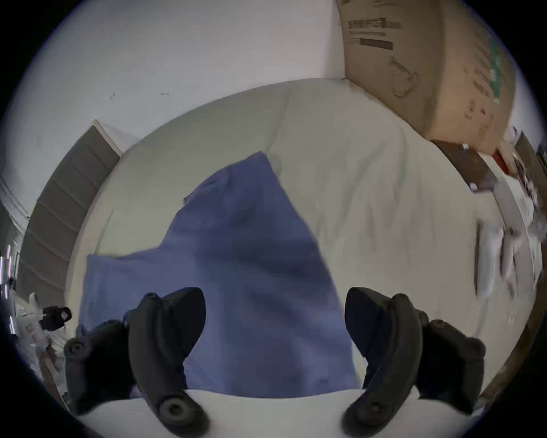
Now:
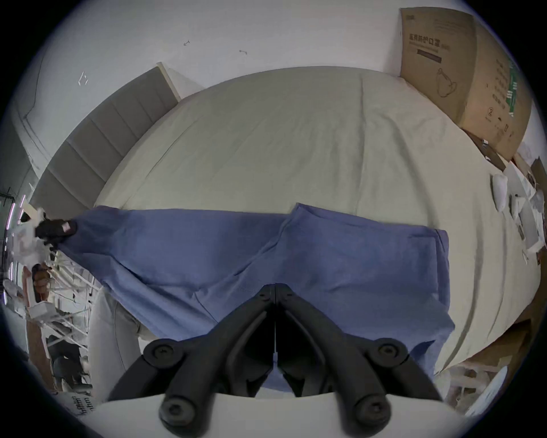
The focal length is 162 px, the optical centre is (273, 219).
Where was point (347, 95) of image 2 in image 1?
[249, 150]
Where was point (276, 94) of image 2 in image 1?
[174, 166]
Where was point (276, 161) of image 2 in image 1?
hidden
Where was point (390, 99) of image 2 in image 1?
[317, 132]
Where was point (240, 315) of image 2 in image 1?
on the gripper
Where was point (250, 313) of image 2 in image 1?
on the gripper
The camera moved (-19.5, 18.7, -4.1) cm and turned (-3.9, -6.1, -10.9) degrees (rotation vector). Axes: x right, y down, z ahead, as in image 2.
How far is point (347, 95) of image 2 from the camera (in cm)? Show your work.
In image 1: (249, 150)
Lens distortion: too large to triangulate
Depth by eye ≈ 33.8 cm
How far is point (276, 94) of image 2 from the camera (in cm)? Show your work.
In image 1: (174, 166)
Lens distortion: too large to triangulate
Depth by eye ≈ 40.9 cm
